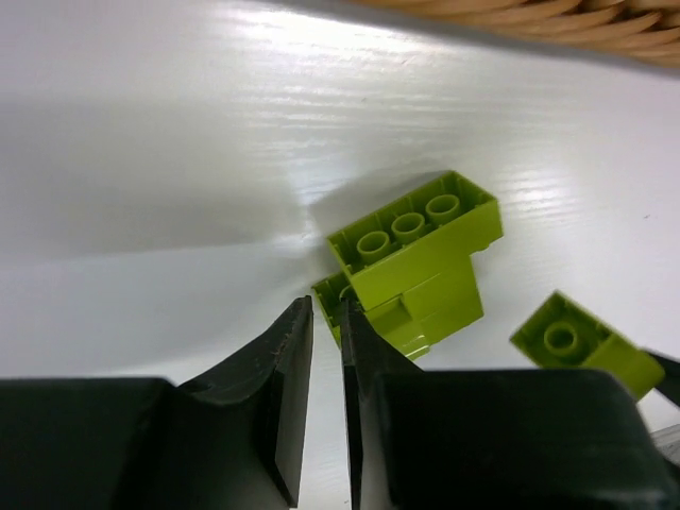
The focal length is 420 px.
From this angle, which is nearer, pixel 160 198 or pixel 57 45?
pixel 57 45

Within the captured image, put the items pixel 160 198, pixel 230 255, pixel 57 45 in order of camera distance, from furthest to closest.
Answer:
pixel 230 255 → pixel 160 198 → pixel 57 45

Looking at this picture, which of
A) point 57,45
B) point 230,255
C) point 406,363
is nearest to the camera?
point 406,363

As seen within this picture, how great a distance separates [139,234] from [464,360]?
19.2cm

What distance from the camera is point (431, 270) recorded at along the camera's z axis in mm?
162

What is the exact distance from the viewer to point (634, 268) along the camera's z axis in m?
0.261

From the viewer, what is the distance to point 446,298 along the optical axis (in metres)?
0.171

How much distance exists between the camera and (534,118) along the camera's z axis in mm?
180

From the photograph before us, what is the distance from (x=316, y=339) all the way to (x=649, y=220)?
0.677 feet

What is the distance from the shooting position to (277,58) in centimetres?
13.5

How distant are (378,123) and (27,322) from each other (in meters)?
0.150

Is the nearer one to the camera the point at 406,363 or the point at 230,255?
the point at 406,363

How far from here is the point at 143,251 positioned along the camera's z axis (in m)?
0.153

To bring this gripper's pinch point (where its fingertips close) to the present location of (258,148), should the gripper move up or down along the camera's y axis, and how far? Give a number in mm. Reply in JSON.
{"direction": "up", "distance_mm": 57}

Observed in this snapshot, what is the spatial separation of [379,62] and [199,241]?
93mm

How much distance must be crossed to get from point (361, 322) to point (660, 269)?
255mm

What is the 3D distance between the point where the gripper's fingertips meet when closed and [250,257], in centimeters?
4.1

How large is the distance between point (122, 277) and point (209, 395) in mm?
108

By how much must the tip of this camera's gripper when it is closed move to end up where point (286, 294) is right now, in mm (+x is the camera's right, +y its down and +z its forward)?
(-19, -1, 34)

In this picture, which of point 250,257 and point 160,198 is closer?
point 160,198

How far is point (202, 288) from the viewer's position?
16.8 centimetres

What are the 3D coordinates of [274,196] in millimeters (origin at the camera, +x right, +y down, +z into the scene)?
(-26, -23, 159)

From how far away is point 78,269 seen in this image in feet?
0.486

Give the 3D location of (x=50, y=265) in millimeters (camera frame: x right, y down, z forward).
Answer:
(-103, 3, 144)

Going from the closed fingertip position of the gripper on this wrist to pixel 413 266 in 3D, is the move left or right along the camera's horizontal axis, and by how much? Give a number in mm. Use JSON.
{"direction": "right", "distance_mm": 33}

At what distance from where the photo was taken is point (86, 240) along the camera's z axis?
0.473 ft

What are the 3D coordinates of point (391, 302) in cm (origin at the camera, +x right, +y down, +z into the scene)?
(1.9, 1.9, 16.4)
